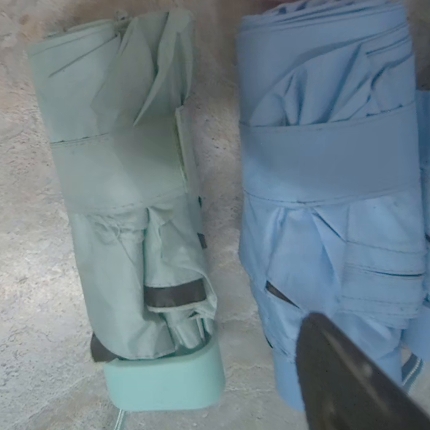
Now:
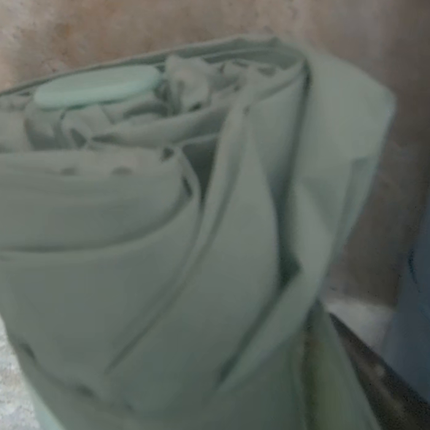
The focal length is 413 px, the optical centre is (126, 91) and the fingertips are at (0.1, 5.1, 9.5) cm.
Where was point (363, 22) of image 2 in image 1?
[206, 8]
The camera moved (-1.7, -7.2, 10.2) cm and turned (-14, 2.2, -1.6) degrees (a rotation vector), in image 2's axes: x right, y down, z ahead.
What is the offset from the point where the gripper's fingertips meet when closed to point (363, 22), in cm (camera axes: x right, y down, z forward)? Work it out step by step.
Same point in image 1: (206, 8)
Lens distortion: small
Corrected for the turn = (206, 8) rotated by (14, -2.2, 1.6) degrees = (200, -101)
Disparity in x = 200 - 363 = -163 px
Pixels from centre = 200 - 126 = 74 px
Depth = (focal length * move right - pixels from centre * move ahead) / disparity = (413 * (-1.7) - 74 * 10.2) / (-163) = (-702.1 - 754.8) / (-163) = -1456.9 / (-163) = 8.9 cm
Right of the camera = (x - centre x) * depth / focal length = (363 - 126) * 8.9 / 413 = 5.1 cm
Down from the camera = (y - centre y) * depth / focal length = (22 - 91) * 8.9 / 413 = -1.5 cm
From the fingertips = (right, down, depth) - fingertips = (5.1, -1.5, 8.9) - (0.1, 5.1, 9.5) = (5.0, -6.6, -0.6) cm
Would the fingertips close on that exact spot? no
